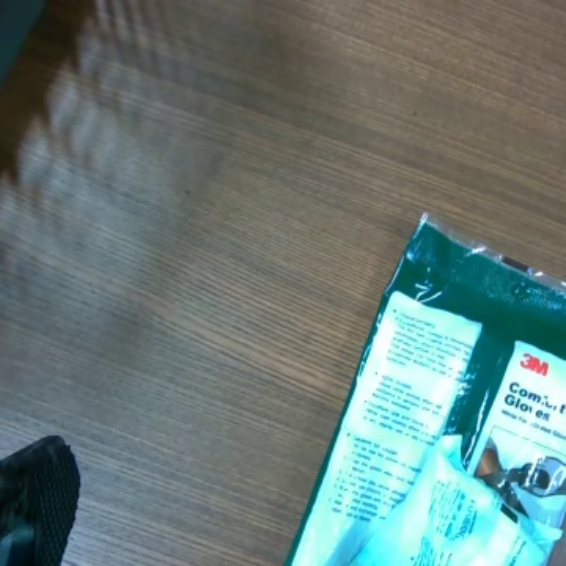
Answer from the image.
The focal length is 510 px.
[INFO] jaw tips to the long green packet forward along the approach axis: 15.1 cm.
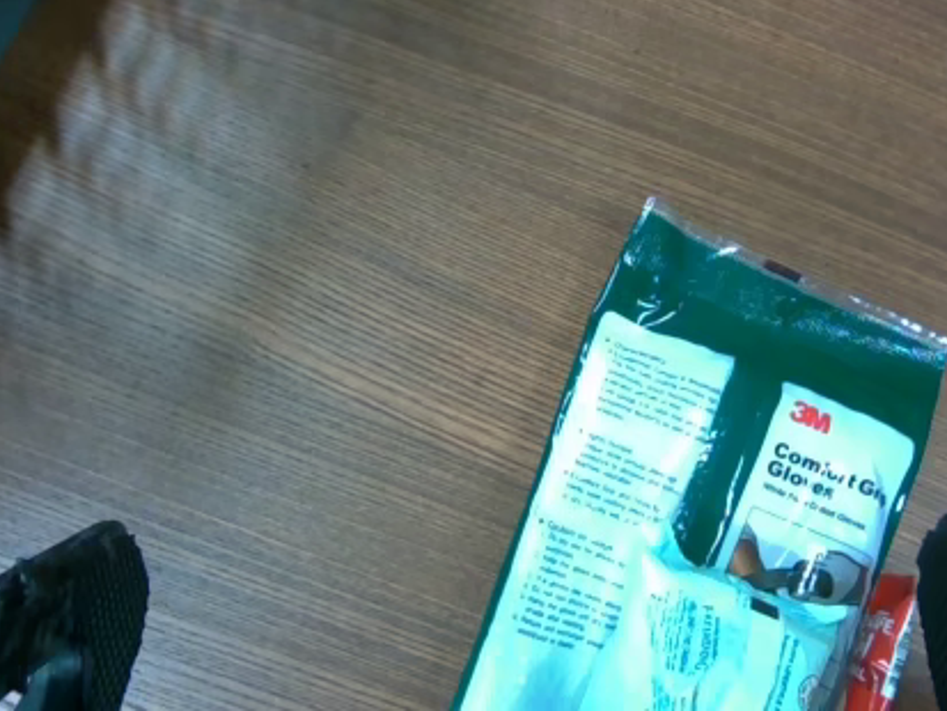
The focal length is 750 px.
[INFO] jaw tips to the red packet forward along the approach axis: 10.0 cm.
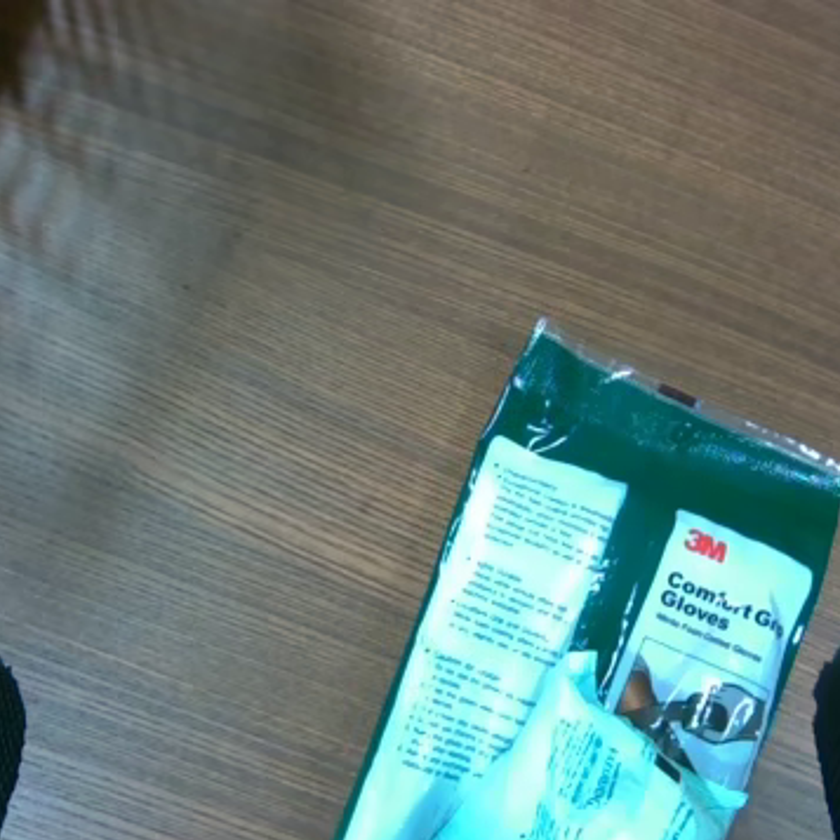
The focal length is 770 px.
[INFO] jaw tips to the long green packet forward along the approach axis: 15.1 cm.
